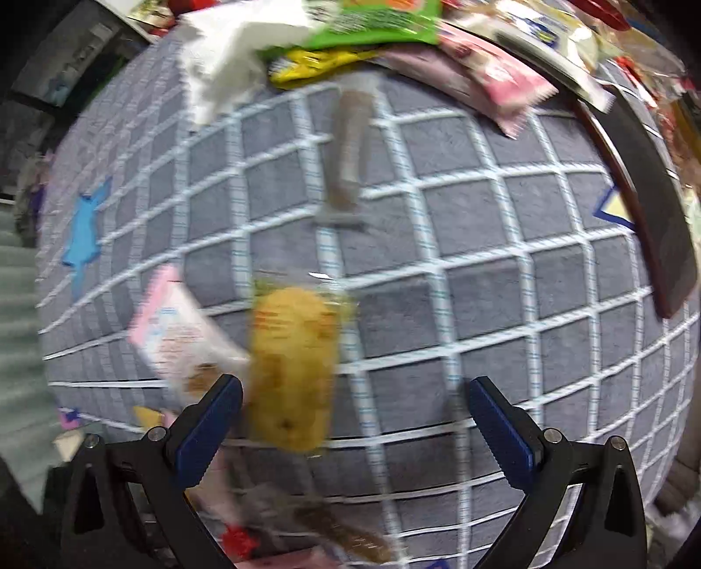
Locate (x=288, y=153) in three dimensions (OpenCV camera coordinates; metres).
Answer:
(-0.031, -0.070, 0.119)

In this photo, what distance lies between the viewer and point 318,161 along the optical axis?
0.381 feet

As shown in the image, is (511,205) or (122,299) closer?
(511,205)

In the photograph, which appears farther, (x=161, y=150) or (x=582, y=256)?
(x=161, y=150)

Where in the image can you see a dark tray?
[649, 184]

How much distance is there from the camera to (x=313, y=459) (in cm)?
11.9

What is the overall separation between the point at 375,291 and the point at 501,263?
56 millimetres

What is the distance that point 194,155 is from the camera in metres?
0.129

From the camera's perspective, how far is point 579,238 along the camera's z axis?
94mm

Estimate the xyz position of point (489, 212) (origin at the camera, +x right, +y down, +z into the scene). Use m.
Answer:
(0.060, -0.036, 0.103)

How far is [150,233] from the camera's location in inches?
5.32

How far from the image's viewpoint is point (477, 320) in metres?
0.106

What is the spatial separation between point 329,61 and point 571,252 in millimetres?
156

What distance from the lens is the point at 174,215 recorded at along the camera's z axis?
131 mm

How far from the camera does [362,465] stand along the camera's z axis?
4.56 inches

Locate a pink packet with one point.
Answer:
(174, 331)

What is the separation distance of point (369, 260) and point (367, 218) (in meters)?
0.018

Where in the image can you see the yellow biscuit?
(293, 368)

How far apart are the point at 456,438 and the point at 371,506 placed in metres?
0.062
